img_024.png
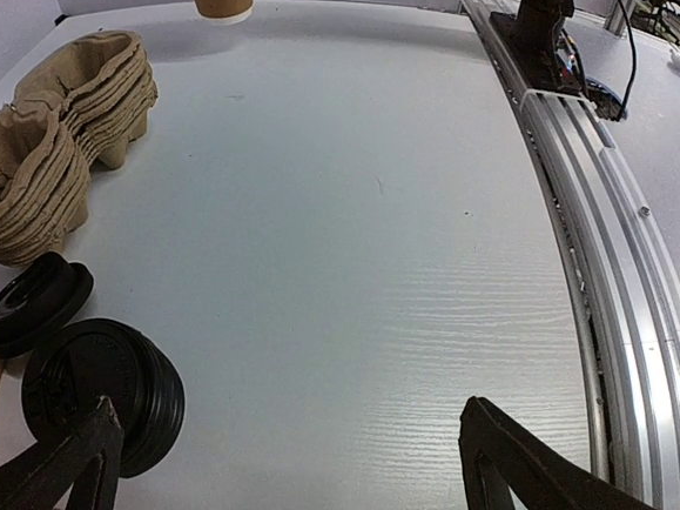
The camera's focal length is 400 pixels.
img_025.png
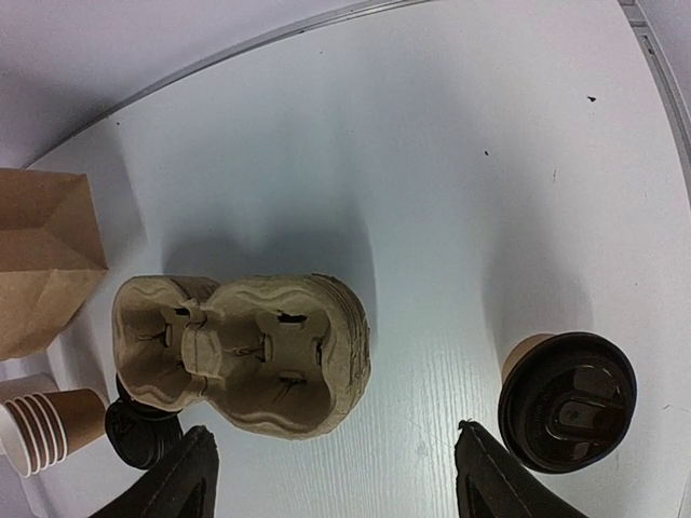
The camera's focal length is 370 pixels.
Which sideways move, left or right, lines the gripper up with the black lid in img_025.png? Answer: right
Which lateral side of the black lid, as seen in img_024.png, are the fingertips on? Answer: right
